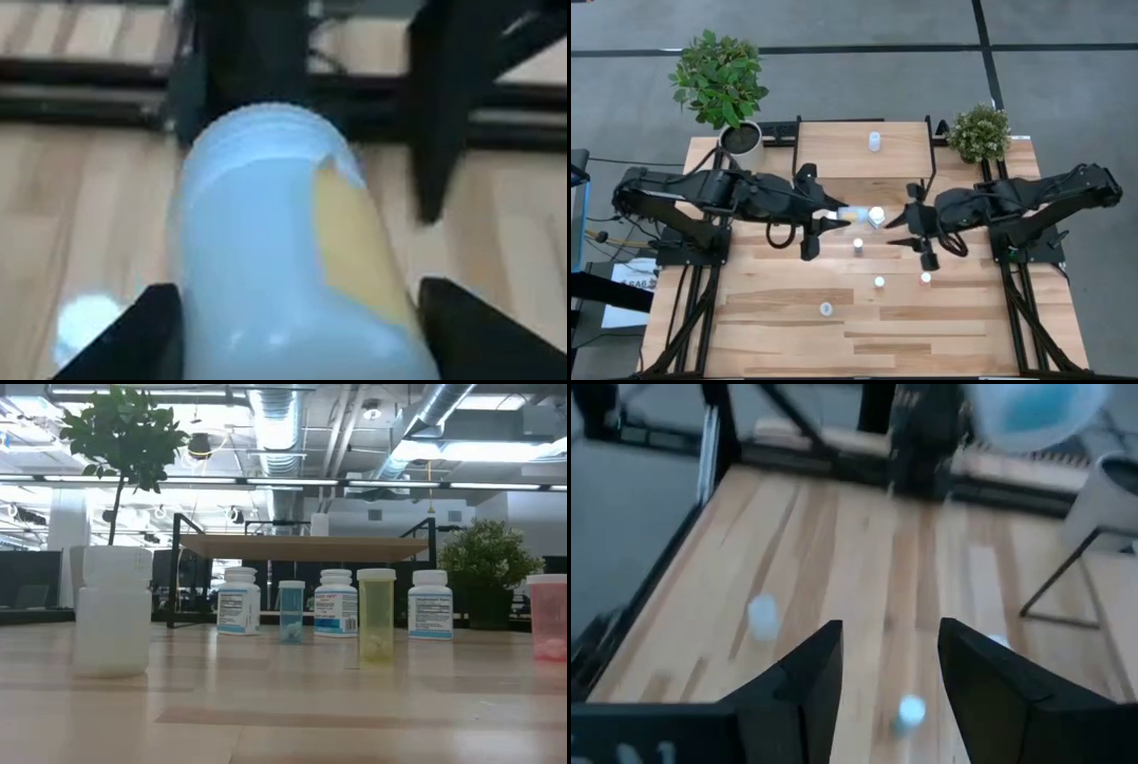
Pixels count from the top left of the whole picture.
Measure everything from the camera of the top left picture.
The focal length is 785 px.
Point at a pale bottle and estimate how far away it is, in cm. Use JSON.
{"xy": [300, 313], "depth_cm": 8.6}
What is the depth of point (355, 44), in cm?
79.0
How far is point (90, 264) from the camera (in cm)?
60.3
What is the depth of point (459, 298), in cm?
9.7
